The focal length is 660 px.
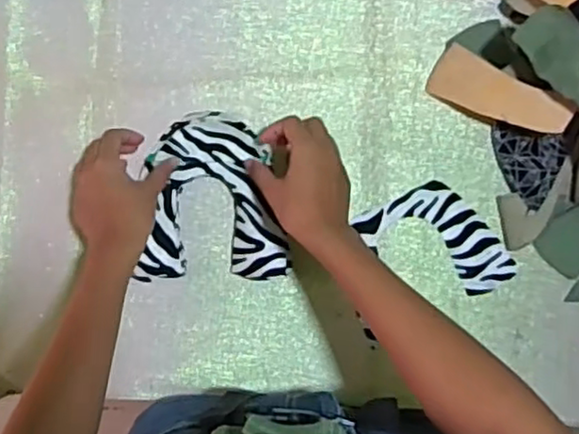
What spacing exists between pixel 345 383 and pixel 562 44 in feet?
1.178

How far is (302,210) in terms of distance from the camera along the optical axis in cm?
56.4

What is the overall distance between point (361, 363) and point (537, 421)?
250 millimetres

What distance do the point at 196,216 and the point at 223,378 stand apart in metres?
0.164

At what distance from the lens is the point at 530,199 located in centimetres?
66.8

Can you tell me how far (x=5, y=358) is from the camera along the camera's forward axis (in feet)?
2.078

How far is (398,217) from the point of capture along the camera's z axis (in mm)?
676

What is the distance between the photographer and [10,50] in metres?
0.646

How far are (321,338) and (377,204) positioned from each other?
143 millimetres

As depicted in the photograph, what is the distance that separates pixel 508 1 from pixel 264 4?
0.232m

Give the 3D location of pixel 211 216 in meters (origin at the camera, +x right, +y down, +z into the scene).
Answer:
(-0.080, -0.001, 0.656)

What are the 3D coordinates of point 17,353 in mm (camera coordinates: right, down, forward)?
(-277, 139, 636)

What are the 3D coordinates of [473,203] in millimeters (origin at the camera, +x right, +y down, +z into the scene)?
(173, -13, 683)

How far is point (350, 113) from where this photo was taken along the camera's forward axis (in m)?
0.677

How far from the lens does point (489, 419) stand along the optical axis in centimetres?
42.8

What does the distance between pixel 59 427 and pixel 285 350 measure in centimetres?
26.8

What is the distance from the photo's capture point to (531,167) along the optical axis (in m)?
0.674

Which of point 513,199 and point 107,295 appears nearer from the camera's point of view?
point 107,295

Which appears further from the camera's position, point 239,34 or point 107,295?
point 239,34

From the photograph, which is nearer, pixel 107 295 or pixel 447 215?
pixel 107 295

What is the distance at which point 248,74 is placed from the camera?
0.672m
